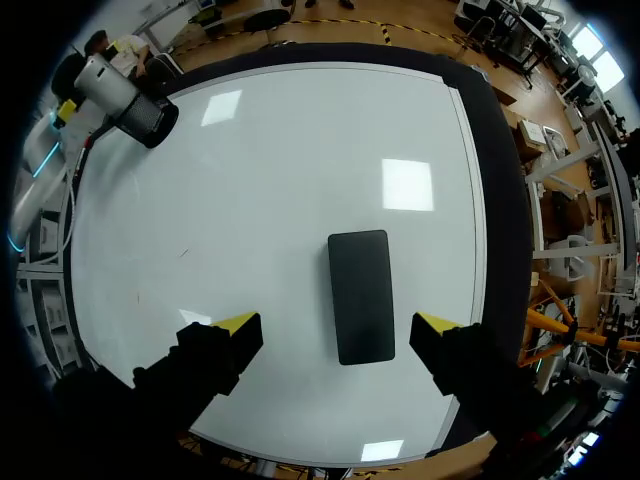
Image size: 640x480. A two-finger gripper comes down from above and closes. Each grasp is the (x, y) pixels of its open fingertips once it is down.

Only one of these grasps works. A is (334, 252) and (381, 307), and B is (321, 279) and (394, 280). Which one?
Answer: B

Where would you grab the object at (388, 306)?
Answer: [[321, 299], [396, 290]]

